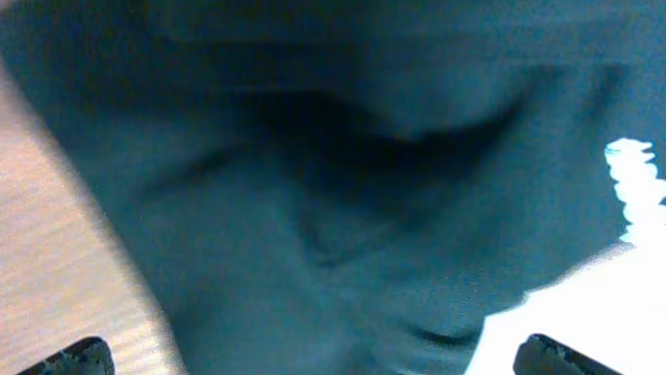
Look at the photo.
What depth would a depth sensor at the camera report for the surface at (321, 162)? Say it as you would aloud.
=> One hundred sixty millimetres
what is distance of the surface at (339, 298) to the camera
Say it as you would aloud.
=> One hundred seventy-four millimetres
How far into the scene is the surface at (41, 291), counting from the camera? Say it as you would aloud.
=> One hundred sixty-eight millimetres
Can you tell how far the surface at (275, 180) is from the camera? Say it as you would aloud.
=> One hundred sixty millimetres
What's the depth of the surface at (21, 213) in this frame? Say it as you would aloud.
=> One hundred sixty millimetres
How far away from the viewer does the surface at (88, 83) sit? Say it as you would aloud.
=> One hundred fifty millimetres
Does the gap between the lens and the surface at (514, 150) exceed 400 millimetres?
=> No
